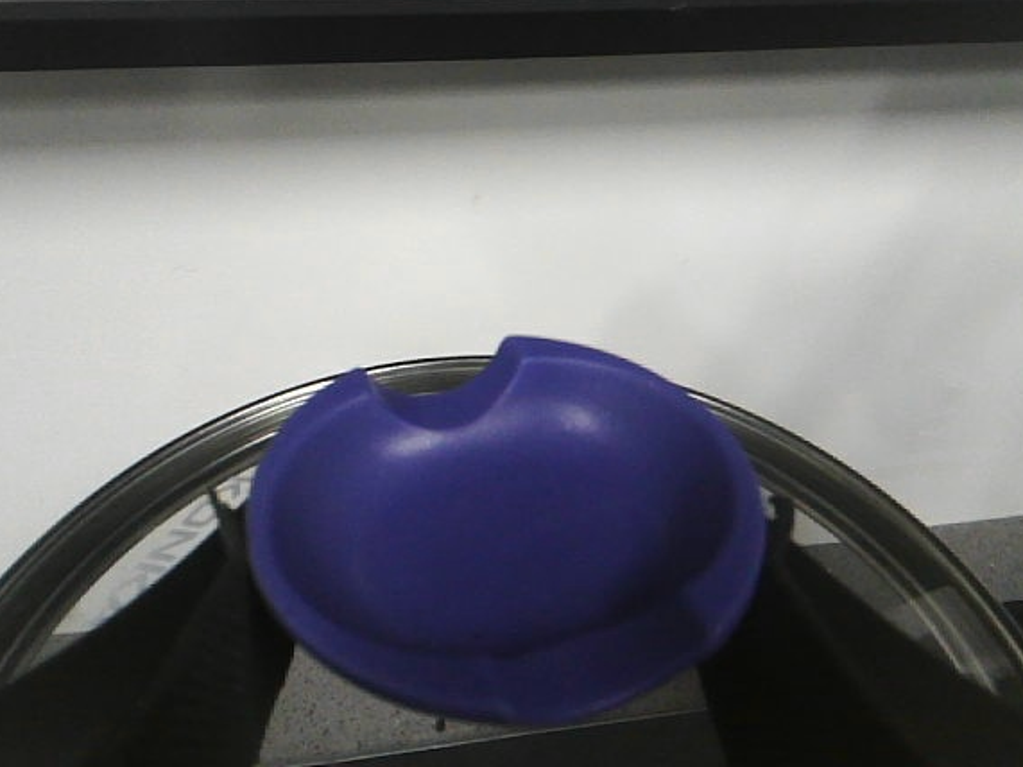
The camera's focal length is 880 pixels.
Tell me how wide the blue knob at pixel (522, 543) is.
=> Around 5.6 centimeters, I'd say.
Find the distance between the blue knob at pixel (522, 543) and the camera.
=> Estimated at 10.6 centimeters.
